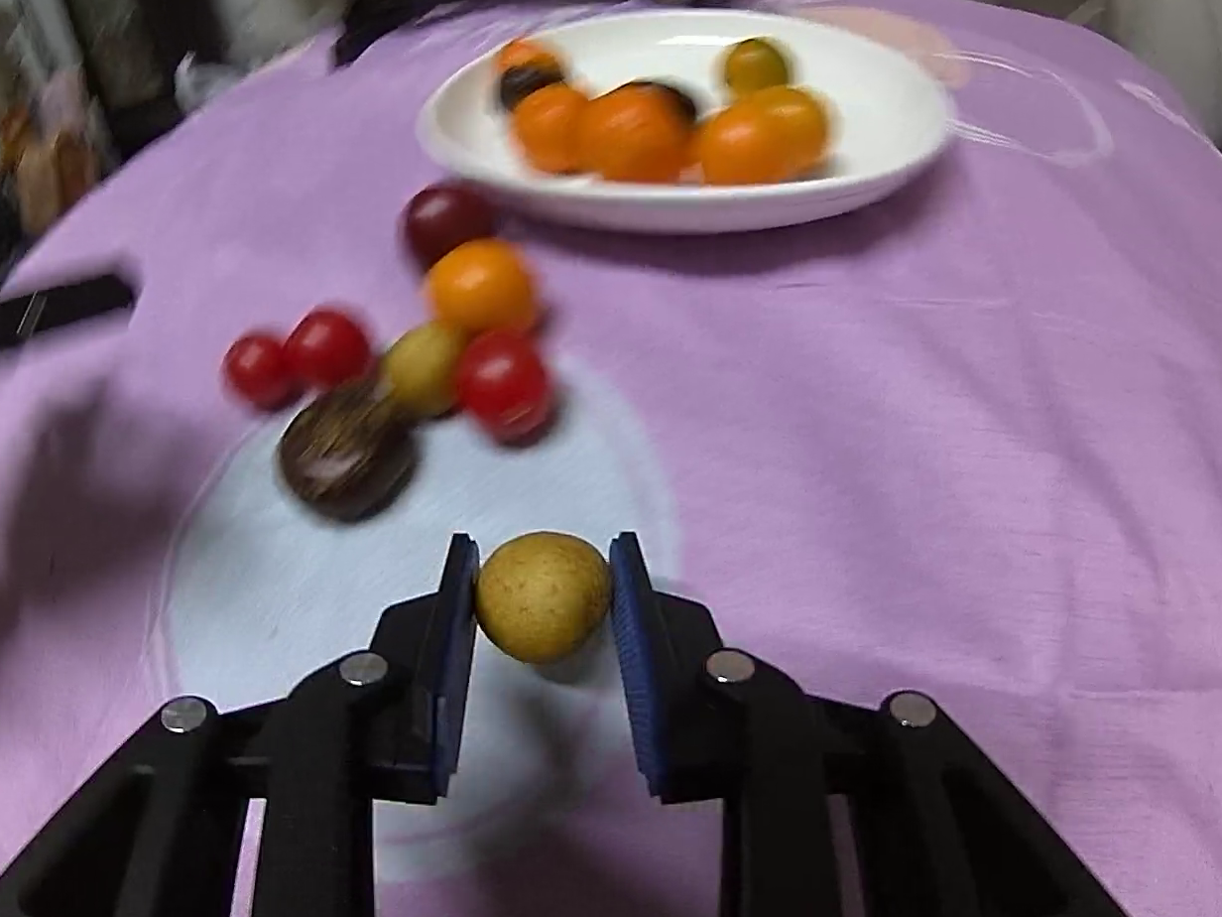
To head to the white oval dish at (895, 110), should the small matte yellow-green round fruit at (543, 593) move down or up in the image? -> Up
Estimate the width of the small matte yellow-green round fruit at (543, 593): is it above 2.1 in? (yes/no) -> No
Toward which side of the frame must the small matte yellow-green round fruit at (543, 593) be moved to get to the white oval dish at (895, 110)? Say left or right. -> Right
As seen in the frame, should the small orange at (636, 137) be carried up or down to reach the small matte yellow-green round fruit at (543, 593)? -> Down
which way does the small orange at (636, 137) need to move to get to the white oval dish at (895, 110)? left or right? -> Right
